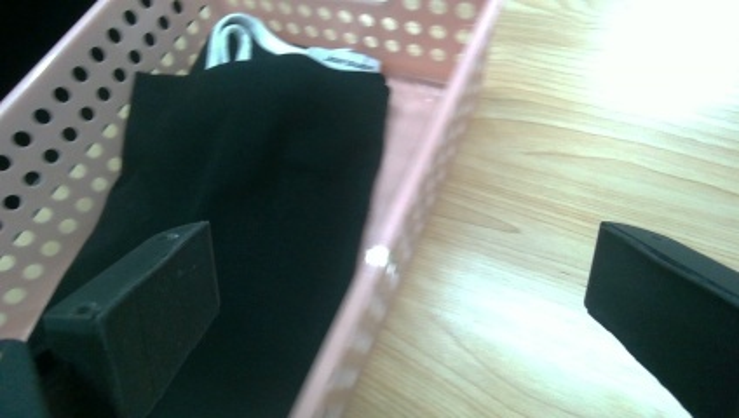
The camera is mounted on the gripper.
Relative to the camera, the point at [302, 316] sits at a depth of 18.9 centimeters.
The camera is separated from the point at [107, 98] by 22.3 centimeters.
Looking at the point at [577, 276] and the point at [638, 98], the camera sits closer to the point at [577, 276].
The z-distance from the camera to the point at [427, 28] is 20.9 centimeters.
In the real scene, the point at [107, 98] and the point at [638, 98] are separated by 30.5 centimeters, point to point.
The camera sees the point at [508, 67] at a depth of 23.4 centimeters.
